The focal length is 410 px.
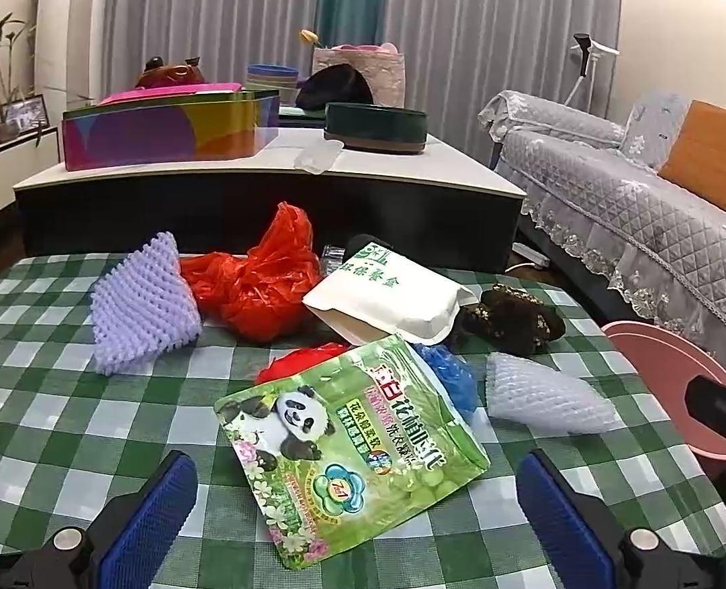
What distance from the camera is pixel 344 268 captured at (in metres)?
0.309

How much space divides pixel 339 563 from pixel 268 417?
81 mm

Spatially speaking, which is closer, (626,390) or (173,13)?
(626,390)

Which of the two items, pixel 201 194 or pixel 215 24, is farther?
pixel 215 24

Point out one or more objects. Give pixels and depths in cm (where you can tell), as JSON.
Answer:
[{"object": "colourful box", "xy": [170, 126], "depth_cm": 38.4}, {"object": "green panda pouch", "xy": [352, 445], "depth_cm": 20.6}, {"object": "red plastic bag", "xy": [258, 284], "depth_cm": 29.8}, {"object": "dark green bowl", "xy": [375, 126], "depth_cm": 49.8}, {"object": "white food box", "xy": [392, 297], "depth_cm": 27.8}, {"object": "low black cabinet", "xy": [264, 217]}]

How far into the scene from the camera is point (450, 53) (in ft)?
6.371

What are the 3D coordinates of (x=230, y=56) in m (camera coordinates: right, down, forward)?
(-0.688, -1.290, 1.859)

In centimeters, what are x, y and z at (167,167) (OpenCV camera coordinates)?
(-20.1, -13.7, 38.3)

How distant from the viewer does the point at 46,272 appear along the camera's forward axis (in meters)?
0.375

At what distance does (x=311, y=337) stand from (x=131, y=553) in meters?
0.258

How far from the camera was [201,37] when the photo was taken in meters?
1.779

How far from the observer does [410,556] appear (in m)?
0.168

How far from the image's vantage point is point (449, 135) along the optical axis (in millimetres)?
2176

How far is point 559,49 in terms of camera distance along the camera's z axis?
1.912m

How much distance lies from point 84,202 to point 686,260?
3.345ft

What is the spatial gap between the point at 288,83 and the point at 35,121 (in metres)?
1.348

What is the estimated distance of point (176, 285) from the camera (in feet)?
1.009

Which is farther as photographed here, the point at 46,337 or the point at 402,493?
the point at 46,337
